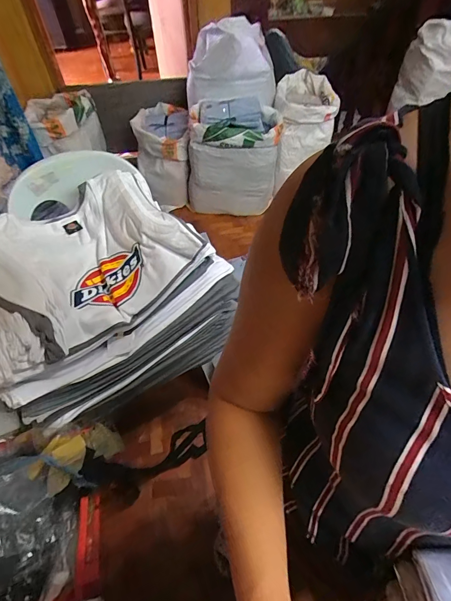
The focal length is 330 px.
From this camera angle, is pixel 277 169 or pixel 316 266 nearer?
pixel 316 266

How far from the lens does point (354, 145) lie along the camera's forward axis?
14.4cm

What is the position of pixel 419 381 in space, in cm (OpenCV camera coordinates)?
(9.5, 4.0, 16.5)

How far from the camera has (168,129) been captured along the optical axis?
1.751 m

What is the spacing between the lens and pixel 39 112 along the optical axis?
1.739m

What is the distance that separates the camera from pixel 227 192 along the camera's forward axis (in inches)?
67.64

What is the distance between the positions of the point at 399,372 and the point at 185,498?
1.155 meters

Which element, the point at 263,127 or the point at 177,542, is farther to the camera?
the point at 263,127

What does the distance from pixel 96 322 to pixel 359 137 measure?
25.88 inches

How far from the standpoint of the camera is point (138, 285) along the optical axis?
0.749m

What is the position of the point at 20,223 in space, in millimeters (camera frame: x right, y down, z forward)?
(-477, -180, 779)

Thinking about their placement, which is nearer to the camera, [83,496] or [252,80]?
[83,496]

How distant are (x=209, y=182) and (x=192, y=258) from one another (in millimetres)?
1106

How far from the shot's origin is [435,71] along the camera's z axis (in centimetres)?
161.9

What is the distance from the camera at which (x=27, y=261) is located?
0.727m

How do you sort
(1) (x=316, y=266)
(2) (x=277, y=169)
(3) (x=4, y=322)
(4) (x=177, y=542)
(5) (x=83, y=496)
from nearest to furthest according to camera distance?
(1) (x=316, y=266)
(3) (x=4, y=322)
(5) (x=83, y=496)
(4) (x=177, y=542)
(2) (x=277, y=169)

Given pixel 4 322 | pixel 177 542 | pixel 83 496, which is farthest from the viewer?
pixel 177 542

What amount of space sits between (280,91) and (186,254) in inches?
56.58

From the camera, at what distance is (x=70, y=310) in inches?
27.33

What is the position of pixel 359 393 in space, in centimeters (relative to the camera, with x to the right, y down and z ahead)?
(7.6, 5.3, 19.1)

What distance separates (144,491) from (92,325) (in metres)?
0.690

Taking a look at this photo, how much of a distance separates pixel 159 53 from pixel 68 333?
2132 millimetres

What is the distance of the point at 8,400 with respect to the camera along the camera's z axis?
0.619 meters
